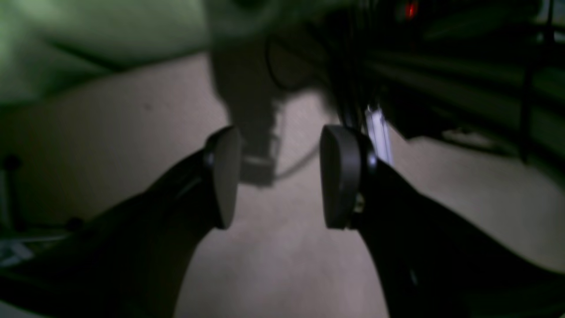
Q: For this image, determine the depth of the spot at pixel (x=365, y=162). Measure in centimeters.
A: Estimated at 8.2 centimeters.
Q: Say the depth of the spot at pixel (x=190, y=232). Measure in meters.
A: The depth is 0.082 meters.
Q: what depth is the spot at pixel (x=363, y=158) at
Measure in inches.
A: Roughly 3.3 inches.
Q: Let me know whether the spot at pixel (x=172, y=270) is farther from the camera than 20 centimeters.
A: No.
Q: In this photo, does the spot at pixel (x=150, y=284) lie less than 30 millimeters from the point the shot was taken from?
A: No.
